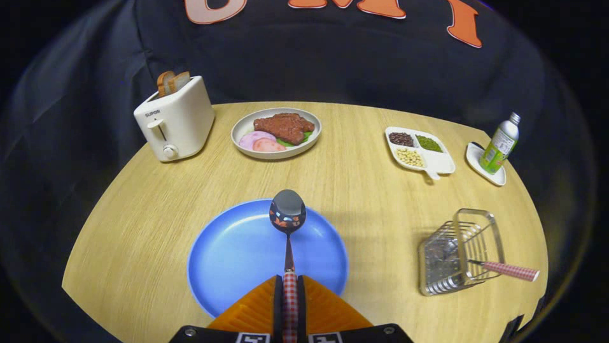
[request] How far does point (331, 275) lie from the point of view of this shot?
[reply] 8.7 in.
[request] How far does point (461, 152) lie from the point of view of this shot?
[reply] 17.1 in.
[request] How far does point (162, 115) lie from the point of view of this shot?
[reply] 12.4 in.
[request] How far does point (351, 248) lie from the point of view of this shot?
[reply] 10.2 in.
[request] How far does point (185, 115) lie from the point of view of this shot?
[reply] 13.6 in.
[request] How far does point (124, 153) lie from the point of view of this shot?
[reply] 25.2 in.
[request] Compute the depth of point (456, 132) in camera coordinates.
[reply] 20.1 in.
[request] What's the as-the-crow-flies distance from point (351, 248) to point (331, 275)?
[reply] 2.2 in.
